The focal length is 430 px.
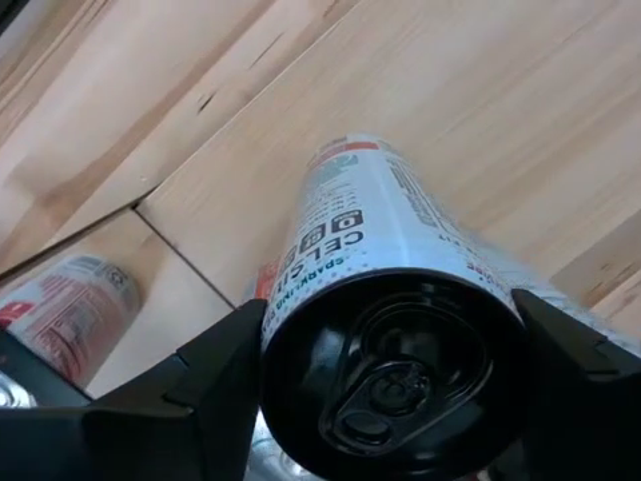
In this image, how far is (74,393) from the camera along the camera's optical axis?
11.9 centimetres

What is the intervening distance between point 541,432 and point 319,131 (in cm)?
18.9

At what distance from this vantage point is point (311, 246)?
9.7cm

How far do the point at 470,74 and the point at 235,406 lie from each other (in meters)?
0.216

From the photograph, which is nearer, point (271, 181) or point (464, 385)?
point (464, 385)

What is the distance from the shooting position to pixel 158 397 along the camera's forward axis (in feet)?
0.198

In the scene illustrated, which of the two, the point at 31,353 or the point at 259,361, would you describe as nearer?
the point at 259,361

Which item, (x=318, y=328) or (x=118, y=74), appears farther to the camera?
(x=118, y=74)

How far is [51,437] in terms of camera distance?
0.117 feet

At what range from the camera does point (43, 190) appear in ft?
0.900

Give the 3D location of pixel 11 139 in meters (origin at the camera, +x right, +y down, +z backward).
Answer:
(-0.191, -0.062, -0.264)

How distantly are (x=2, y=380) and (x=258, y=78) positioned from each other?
0.204m

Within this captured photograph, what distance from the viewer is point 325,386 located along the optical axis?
0.085 meters

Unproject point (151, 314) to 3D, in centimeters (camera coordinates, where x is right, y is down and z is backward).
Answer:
(-11.9, 5.2, -30.4)

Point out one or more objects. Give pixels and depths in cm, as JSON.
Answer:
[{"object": "drink can", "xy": [289, 289], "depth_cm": 8.9}]

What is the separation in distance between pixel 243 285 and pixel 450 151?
0.140 m

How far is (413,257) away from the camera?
0.081 meters

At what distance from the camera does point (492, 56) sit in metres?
0.229
